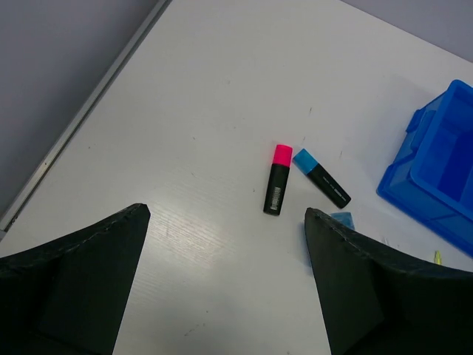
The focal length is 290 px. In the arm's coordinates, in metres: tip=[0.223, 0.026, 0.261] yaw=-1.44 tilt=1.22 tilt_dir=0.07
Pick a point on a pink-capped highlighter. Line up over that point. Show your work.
Pink-capped highlighter: pixel (283, 153)
Where the gripper would land: (201, 253)
Offset right in the picture ≈ 0.113 m
Offset up in the picture ≈ 0.143 m
Picture right, in the arm's axes = (cos(yaw), sin(yaw)) = (cos(-1.44), sin(-1.44)) = (0.130, -0.991)
Picture up, in the arm's axes = (-sin(yaw), cos(yaw)) = (0.991, 0.130)
Move = offset right × picture right + offset up × picture up = 0.113 × (0.130, -0.991) + 0.143 × (0.991, 0.130) = (0.156, -0.093) m
Goal = tip + move = (0.223, 0.026) + (0.156, -0.093) = (0.379, -0.067) m
Distance to move = √(0.156² + (-0.093)²) = 0.182 m
Lined up already (within 0.02 m)? 0.182 ≥ 0.02, so no
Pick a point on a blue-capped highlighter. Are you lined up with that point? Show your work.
Blue-capped highlighter: pixel (304, 160)
Where the gripper would land: (201, 253)
Offset right in the picture ≈ 0.146 m
Offset up in the picture ≈ 0.134 m
Picture right, in the arm's axes = (cos(yaw), sin(yaw)) = (cos(-1.44), sin(-1.44)) = (0.130, -0.991)
Picture up, in the arm's axes = (-sin(yaw), cos(yaw)) = (0.991, 0.130)
Move = offset right × picture right + offset up × picture up = 0.146 × (0.130, -0.991) + 0.134 × (0.991, 0.130) = (0.152, -0.127) m
Goal = tip + move = (0.223, 0.026) + (0.152, -0.127) = (0.375, -0.101) m
Distance to move = √(0.152² + (-0.127)²) = 0.198 m
Lined up (within 0.02 m)? 0.198 ≥ 0.02, so no
